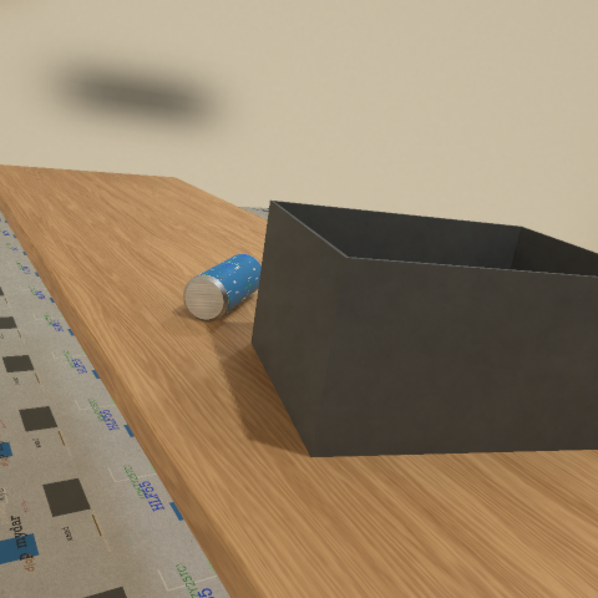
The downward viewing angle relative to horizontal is 17 deg.
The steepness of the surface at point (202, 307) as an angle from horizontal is 90 deg.
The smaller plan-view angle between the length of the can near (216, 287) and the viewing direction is 12 deg.
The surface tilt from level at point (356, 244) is 90 deg.
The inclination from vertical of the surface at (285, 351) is 0 deg.
